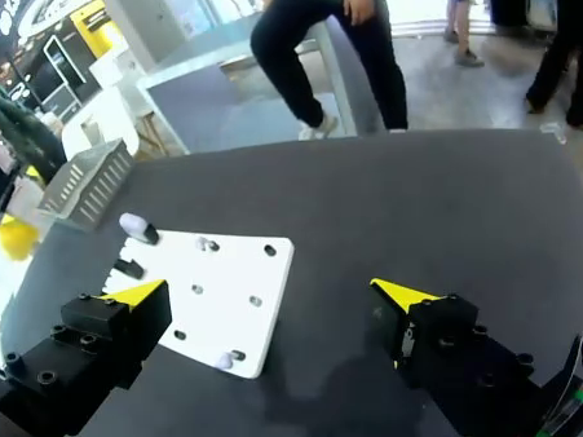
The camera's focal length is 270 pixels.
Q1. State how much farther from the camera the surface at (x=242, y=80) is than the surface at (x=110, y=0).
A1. 40.2 in

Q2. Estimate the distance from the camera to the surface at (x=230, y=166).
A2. 17.6 in

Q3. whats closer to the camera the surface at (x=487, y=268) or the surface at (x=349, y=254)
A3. the surface at (x=487, y=268)

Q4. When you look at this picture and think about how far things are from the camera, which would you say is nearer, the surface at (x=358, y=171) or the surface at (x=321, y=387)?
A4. the surface at (x=321, y=387)

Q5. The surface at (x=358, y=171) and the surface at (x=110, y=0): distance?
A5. 100.1 in

